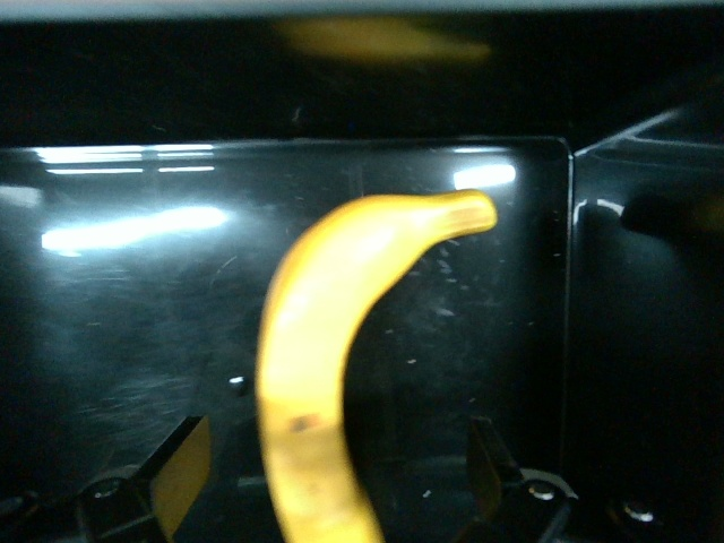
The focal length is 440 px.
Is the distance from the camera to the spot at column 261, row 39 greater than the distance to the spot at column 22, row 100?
No
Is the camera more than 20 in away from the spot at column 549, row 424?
No
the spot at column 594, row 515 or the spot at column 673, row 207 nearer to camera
The spot at column 594, row 515
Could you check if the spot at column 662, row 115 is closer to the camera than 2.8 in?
No
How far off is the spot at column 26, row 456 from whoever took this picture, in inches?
Approx. 7.8 in
